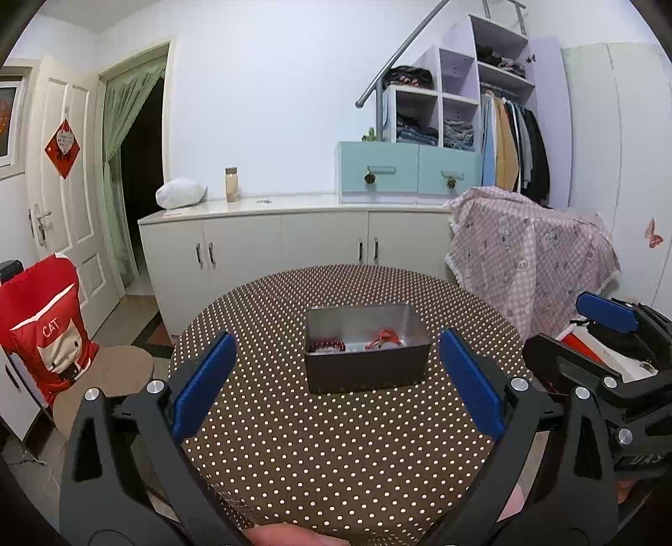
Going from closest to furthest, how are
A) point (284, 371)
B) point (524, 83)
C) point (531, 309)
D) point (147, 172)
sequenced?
point (284, 371), point (531, 309), point (524, 83), point (147, 172)

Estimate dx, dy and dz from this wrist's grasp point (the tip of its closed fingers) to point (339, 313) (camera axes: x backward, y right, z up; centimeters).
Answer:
(-21.1, 0.3, -3.8)

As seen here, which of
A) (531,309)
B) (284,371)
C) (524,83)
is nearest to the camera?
(284,371)

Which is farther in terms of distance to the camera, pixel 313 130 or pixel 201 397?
pixel 313 130

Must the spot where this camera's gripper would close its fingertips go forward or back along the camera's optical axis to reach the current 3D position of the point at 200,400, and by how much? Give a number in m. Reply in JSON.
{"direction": "back", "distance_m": 0.058}

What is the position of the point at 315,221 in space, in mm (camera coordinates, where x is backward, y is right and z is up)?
(-1090, -95, 159)

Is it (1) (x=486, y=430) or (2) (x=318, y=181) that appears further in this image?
(2) (x=318, y=181)

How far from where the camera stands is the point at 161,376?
3.401 ft

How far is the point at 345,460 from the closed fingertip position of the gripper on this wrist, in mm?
168

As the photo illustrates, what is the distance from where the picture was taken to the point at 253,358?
1.079 feet

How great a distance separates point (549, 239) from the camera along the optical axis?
2.282 feet

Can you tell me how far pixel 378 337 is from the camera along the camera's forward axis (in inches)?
14.17

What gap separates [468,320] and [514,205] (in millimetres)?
804

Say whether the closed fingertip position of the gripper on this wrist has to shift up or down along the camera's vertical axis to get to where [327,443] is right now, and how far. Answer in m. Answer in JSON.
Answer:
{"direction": "down", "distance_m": 0.148}

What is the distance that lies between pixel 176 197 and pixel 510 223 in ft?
5.27

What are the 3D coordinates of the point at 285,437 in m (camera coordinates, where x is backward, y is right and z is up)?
(-0.214, -0.052, -0.181)

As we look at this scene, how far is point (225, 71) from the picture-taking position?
1.18m

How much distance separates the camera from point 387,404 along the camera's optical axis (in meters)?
0.26

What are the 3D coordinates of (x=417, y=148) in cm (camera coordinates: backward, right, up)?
(-109.6, 37.2, 51.7)

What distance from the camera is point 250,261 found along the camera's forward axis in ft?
3.70

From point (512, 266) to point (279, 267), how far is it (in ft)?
3.16

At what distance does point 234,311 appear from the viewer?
0.44 meters

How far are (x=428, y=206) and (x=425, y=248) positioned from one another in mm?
199

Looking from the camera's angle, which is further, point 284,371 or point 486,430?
point 284,371

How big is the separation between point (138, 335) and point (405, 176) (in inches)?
73.87

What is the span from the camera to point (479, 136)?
108.4cm

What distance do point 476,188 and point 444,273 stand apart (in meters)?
0.45
